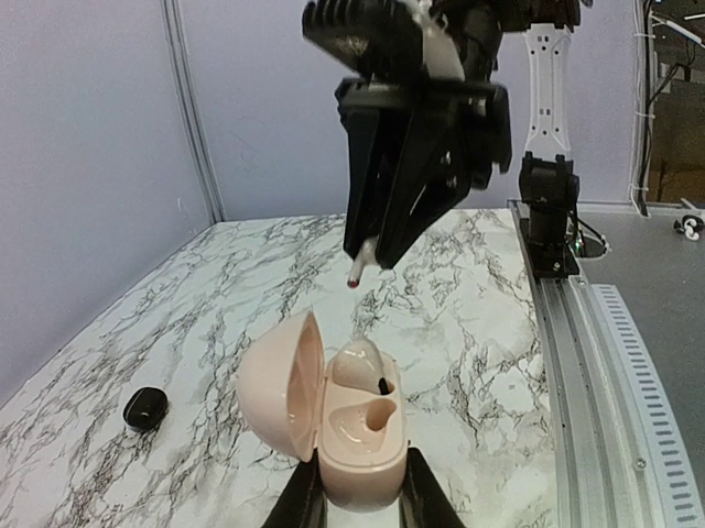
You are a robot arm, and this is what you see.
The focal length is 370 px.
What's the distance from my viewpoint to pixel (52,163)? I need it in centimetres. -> Pixel (52,163) appears at a camera distance of 48.6 cm.
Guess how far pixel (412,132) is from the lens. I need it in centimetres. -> From where the picture was taken, pixel (412,132) is about 17.1 cm away.
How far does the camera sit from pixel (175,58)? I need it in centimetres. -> In camera coordinates, pixel (175,58) has a depth of 73.7 cm.
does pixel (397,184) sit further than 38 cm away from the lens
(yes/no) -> No.
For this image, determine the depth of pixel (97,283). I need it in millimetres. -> In this image, the depth of pixel (97,283) is roughly 597 mm.
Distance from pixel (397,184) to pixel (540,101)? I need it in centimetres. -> Straight-line distance, pixel (540,101) to pixel (397,184): 38.6 cm.
